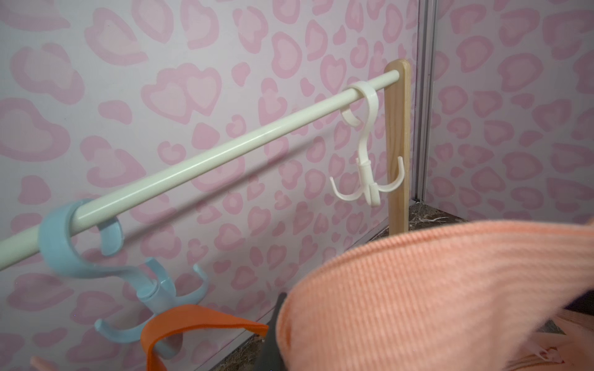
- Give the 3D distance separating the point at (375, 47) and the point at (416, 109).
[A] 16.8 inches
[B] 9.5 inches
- [B]
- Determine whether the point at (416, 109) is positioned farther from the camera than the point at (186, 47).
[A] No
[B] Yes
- [B]
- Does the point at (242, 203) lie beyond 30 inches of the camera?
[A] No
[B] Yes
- [A]
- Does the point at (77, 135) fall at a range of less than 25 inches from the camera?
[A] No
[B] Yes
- [B]
